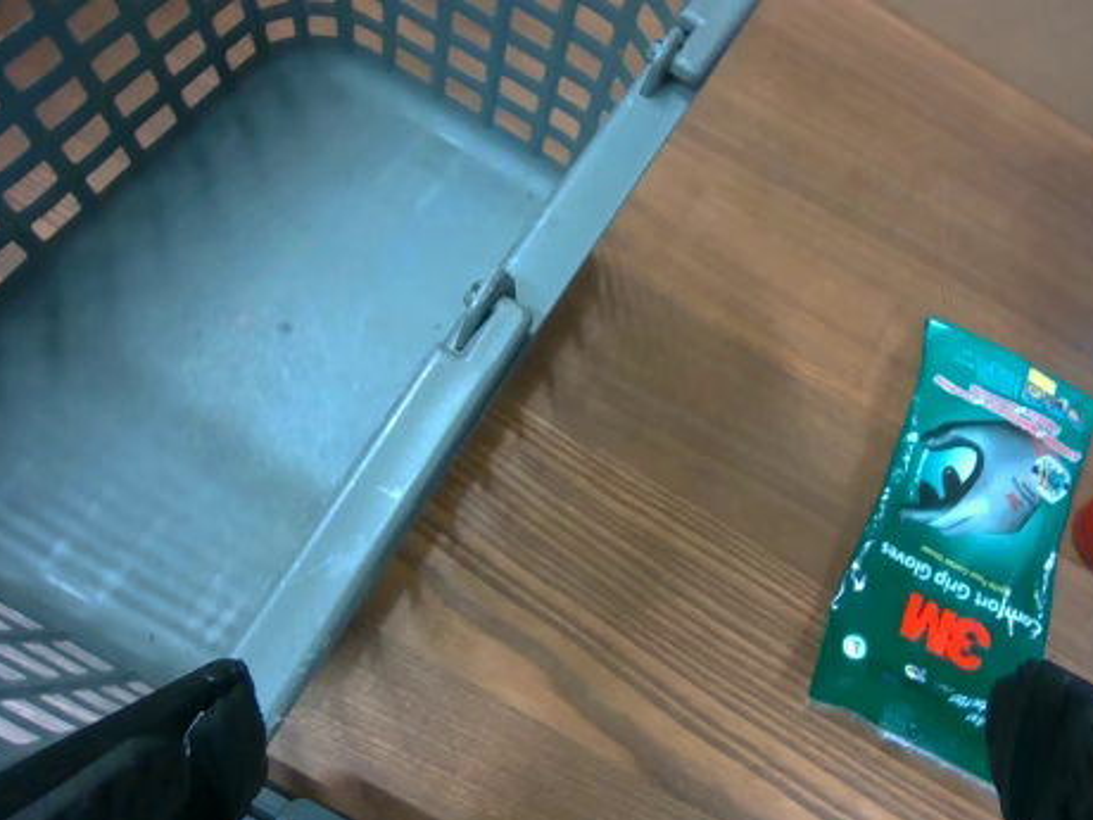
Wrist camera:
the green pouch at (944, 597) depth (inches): 18.6
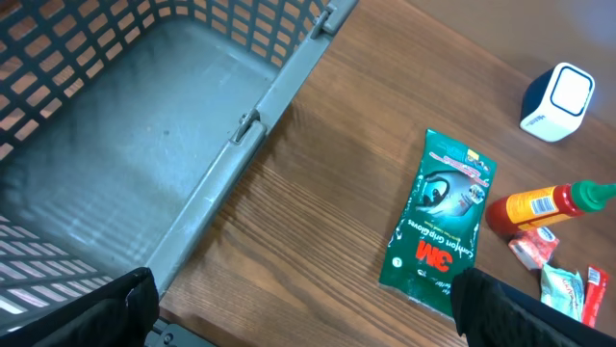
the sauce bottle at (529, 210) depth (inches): 18.0
